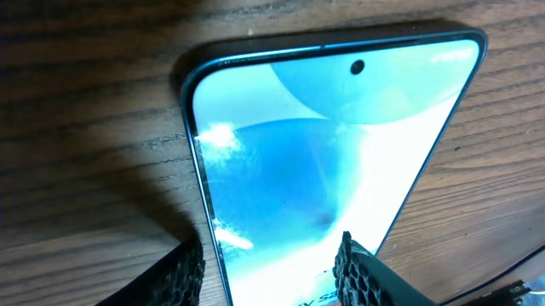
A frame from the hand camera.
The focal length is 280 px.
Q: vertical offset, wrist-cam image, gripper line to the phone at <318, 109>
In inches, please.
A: up by 2.1
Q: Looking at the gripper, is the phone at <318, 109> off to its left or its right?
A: right
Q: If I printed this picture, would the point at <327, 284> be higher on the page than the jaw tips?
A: no
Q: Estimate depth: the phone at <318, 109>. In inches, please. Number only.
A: 2.5
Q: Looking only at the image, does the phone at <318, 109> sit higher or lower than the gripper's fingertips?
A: higher
